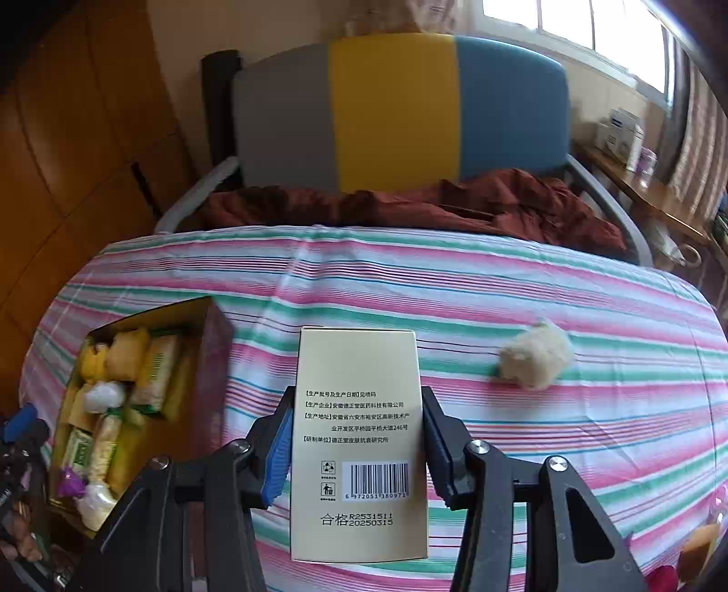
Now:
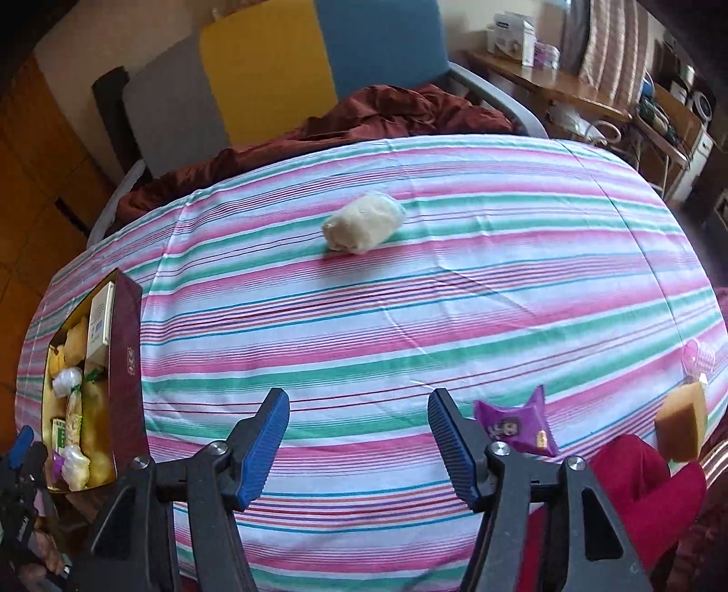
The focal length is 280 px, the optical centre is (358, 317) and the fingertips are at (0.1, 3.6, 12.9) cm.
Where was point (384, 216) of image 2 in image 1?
[562, 359]
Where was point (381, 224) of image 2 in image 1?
[558, 367]
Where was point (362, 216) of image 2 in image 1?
[549, 357]
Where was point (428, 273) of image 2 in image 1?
[577, 421]
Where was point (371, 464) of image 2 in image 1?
out of view
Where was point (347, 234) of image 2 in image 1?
[531, 372]
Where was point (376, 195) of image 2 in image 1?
[553, 328]
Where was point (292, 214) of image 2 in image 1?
[452, 311]
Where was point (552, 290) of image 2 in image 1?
[651, 445]
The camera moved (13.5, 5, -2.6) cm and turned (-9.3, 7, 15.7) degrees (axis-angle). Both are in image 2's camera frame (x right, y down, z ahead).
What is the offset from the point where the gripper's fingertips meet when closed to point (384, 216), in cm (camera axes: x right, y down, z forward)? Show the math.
Same point in image 1: (562, 359)
Lens distortion: too large to triangulate
Estimated depth ≈ 24.8 cm
Right of the camera ≈ 2.5 cm
Down from the camera ≈ -9.4 cm
Offset = (right, down, depth) - fingertips = (2.5, -9.4, 24.8) - (0.1, 3.6, 12.9) = (2.4, -13.0, 11.9) cm
Between the fingers? no
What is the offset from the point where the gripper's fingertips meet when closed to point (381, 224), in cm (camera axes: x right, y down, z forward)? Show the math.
Same point in image 1: (558, 367)
Lens distortion: too large to triangulate
Estimated depth ≈ 24.8 cm
Right of the camera ≈ 2.1 cm
Down from the camera ≈ -8.6 cm
Offset = (right, down, depth) - fingertips = (2.1, -8.6, 24.8) - (0.1, 3.6, 12.9) = (2.0, -12.2, 11.9) cm
Between the fingers? no
